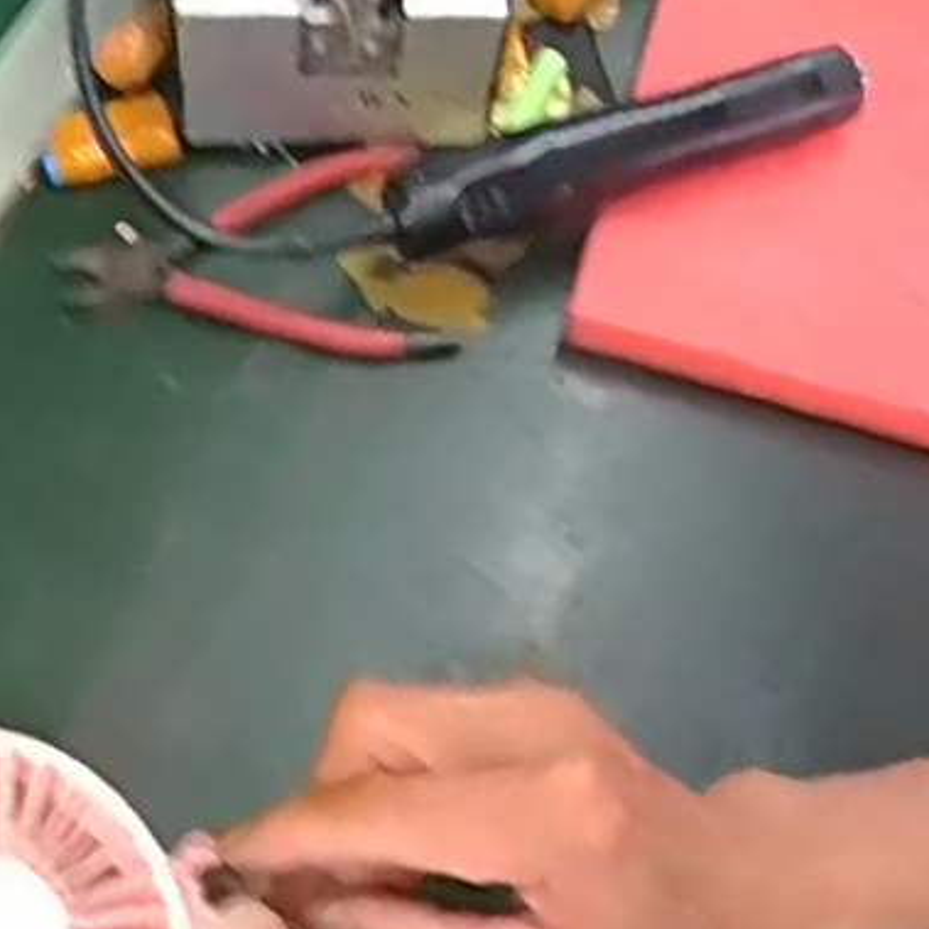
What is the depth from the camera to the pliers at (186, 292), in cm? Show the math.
Edge pixels: (58, 261), (459, 348)
Real size parallel to the image plane ≈ 15.8 cm
Apparent size = √((459 − 58)² + (348 − 261)²) = 410 px
Focal length ≈ 1380 px
Depth = focal length × real size ÷ apparent size = 1380 × 15.8 ÷ 410 = 53.2 cm
